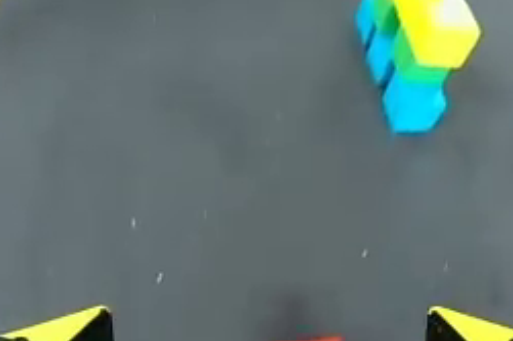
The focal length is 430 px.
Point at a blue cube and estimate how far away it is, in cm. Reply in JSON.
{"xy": [415, 105], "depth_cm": 26.6}
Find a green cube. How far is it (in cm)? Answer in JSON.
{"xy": [405, 66], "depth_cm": 25.6}
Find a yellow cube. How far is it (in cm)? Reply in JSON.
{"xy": [442, 29], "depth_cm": 21.6}
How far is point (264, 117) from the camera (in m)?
0.277
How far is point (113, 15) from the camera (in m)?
0.312
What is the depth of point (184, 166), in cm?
25.4
